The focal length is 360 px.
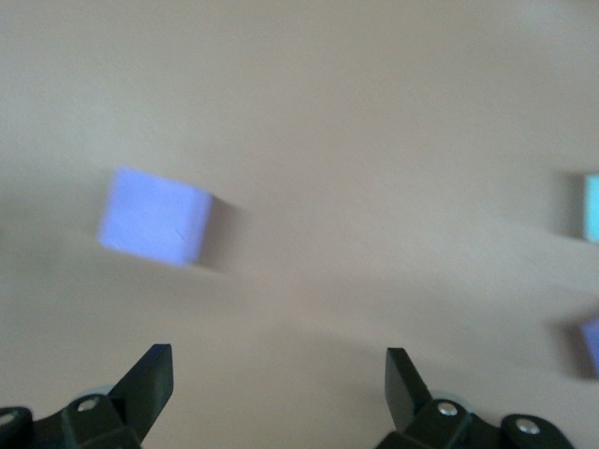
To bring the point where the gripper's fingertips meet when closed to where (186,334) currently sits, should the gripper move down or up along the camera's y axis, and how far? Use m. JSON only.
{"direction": "down", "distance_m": 0.032}

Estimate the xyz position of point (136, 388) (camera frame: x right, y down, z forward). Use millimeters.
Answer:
(-54, 52, 117)

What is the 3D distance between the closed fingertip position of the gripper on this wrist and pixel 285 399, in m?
0.189

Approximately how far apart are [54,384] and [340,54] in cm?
38.7

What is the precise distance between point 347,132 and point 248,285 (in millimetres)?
164

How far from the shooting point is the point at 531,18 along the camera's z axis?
1.102 feet

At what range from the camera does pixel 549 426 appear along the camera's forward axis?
0.096 m

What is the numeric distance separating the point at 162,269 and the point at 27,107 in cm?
18.1

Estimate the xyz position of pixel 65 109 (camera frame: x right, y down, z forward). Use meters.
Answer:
(-0.205, -0.103, 0.311)

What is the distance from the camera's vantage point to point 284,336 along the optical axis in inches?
12.89

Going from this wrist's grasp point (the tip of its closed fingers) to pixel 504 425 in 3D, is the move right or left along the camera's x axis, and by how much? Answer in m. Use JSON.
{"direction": "right", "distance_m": 0.065}

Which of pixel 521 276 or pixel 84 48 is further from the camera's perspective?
pixel 521 276

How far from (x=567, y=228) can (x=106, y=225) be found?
0.403 m

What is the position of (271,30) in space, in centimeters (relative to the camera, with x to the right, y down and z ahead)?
(-2.7, -17.6, 32.1)

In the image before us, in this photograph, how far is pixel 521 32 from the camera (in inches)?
13.22

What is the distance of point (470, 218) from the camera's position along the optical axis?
0.336 m

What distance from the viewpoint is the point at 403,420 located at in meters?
0.122

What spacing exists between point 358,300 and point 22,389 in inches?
11.99

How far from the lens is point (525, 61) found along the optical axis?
1.105ft

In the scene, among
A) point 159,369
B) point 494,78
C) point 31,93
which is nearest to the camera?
point 159,369

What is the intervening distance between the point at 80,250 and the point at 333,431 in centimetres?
27.9

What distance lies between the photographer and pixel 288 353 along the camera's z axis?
328 millimetres

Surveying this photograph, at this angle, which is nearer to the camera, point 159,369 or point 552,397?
point 159,369

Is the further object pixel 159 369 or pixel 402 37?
pixel 402 37

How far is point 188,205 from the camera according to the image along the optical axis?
0.867ft

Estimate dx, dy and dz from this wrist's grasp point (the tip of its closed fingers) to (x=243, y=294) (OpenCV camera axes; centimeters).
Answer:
(-4.2, -0.4, 16.0)

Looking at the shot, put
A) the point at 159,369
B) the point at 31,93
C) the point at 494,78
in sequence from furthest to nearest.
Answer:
the point at 494,78 > the point at 31,93 > the point at 159,369
